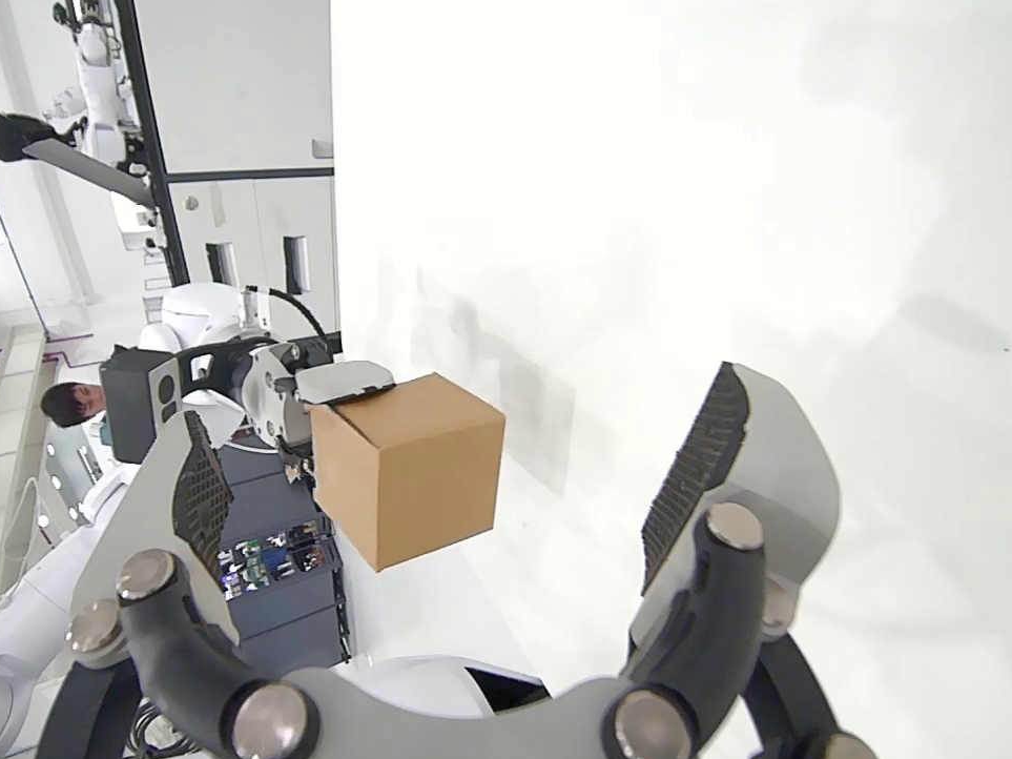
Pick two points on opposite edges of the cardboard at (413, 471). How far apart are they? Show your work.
Actual span ≈ 10.0 cm
Edges: (391, 389), (435, 549)
Span in the image = √((435 - 391)² + (549 - 389)²) = 166 px
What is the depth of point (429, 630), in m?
3.287
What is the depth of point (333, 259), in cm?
99.0
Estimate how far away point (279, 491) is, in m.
5.109
